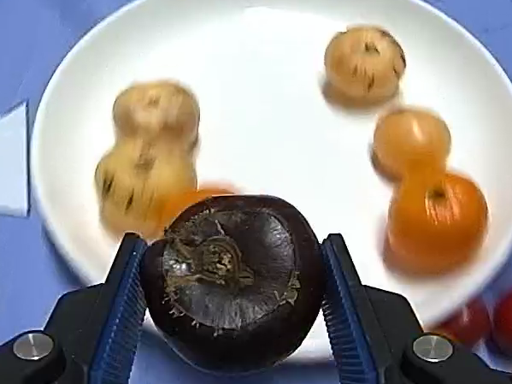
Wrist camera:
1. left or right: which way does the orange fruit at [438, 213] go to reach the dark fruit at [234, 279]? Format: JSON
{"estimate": "left"}
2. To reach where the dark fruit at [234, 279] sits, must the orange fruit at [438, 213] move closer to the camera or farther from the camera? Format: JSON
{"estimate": "closer"}
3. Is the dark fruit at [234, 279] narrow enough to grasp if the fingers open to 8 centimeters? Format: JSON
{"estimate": true}
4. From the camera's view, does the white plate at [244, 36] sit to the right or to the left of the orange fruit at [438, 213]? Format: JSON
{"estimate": "left"}
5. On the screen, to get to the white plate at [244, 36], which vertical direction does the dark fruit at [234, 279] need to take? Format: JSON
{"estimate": "up"}
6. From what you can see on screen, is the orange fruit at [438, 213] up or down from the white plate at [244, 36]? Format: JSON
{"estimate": "down"}
